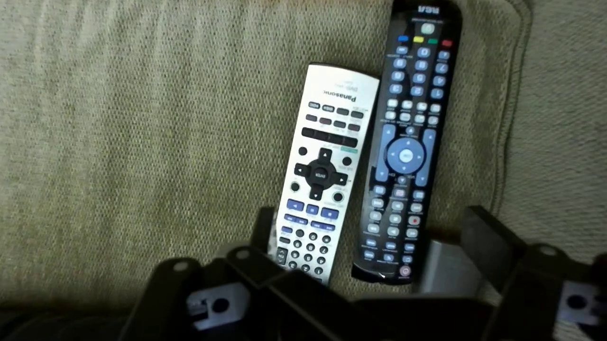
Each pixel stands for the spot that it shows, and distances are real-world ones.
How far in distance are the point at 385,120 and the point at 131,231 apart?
228 mm

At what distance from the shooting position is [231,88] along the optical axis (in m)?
0.273

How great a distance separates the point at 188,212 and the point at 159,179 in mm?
36

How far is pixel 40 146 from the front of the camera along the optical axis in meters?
0.301

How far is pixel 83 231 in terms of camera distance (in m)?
0.302

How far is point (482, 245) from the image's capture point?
141mm

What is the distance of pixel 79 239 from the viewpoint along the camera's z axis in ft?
0.994

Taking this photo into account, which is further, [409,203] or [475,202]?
[475,202]

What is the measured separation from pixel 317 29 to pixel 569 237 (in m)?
0.213

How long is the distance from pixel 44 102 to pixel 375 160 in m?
0.282

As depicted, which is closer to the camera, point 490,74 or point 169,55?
point 490,74

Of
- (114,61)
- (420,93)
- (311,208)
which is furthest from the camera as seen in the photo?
(114,61)

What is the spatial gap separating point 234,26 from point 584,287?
26.2 cm

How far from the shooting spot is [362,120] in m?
0.247

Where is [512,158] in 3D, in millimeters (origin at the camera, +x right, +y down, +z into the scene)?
(155, -11, 260)

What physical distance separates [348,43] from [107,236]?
0.839 ft

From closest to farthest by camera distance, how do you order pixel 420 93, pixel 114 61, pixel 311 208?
pixel 420 93 → pixel 311 208 → pixel 114 61

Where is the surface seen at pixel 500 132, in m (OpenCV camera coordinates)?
(0.146, -0.030, 0.261)

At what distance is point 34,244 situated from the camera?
0.310 meters

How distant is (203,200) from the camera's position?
28.7 cm

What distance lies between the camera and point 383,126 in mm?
243

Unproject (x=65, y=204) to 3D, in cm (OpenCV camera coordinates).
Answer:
(-20.9, 2.7, 30.3)

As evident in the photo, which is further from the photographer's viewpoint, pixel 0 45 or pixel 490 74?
pixel 0 45
